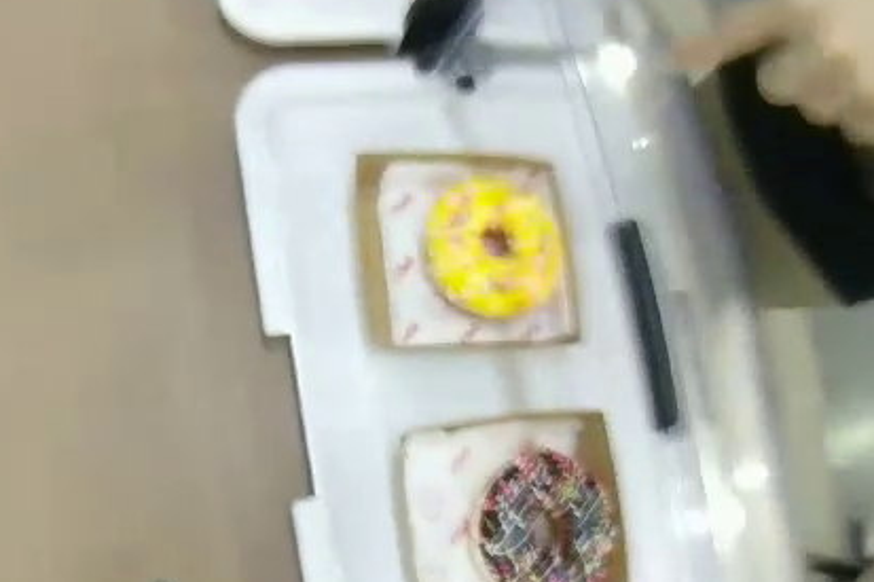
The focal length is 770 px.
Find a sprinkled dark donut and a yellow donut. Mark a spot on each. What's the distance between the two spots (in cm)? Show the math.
Sprinkled dark donut: at (549, 534), depth ≈ 45.1 cm
Yellow donut: at (492, 235), depth ≈ 48.2 cm
Difference across the image ≈ 18.8 cm
Depth difference = 48.2 - 45.1 = 3.1 cm
Distance = sqrt(difference across the image^2 + depth difference^2) = sqrt(18.8^2 + 3.1^2) = 19.1 cm
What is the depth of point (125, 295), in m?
0.450
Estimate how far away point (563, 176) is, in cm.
51.4
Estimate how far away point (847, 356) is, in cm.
166.0
